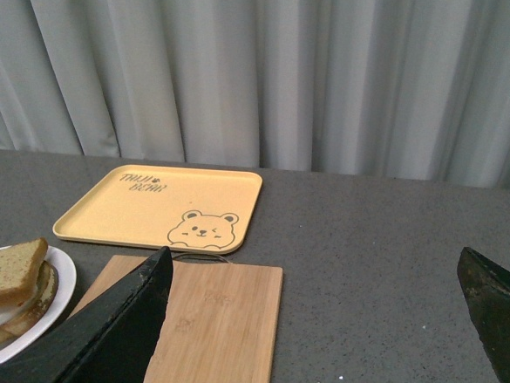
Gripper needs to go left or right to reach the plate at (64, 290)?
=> left
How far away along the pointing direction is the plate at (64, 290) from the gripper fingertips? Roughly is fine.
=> 22 centimetres
